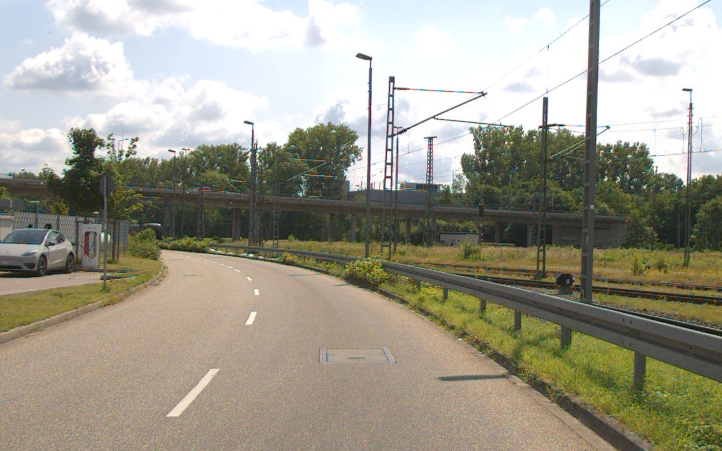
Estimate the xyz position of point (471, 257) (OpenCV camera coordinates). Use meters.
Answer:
(8.55, 2.37, 71.52)

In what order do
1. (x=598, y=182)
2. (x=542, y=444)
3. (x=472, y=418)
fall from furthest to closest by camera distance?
1. (x=598, y=182)
2. (x=472, y=418)
3. (x=542, y=444)

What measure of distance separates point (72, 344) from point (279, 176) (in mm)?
52823

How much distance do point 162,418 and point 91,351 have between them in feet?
18.0

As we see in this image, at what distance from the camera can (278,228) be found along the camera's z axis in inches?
2628

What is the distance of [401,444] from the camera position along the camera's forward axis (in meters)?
6.99

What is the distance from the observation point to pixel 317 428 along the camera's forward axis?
7.67 m

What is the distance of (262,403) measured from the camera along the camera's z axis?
8786mm

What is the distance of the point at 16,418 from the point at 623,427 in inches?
204

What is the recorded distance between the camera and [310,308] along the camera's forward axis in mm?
21401

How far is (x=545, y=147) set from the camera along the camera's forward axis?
4557cm

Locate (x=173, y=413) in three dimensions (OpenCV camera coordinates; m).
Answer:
(-1.68, 1.61, 8.37)

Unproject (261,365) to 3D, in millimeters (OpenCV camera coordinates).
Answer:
(-1227, 1664, 11538)

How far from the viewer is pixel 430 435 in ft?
24.0

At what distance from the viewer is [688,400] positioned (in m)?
7.53

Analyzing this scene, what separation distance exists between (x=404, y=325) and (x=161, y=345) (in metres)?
5.06

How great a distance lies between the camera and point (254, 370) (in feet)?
36.5

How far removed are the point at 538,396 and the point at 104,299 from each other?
52.2ft

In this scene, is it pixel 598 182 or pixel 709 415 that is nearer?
pixel 709 415

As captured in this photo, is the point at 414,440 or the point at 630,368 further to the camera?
the point at 630,368

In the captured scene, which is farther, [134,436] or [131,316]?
[131,316]

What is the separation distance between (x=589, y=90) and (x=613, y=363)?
8255 millimetres

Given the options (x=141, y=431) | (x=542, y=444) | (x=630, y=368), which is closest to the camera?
(x=542, y=444)
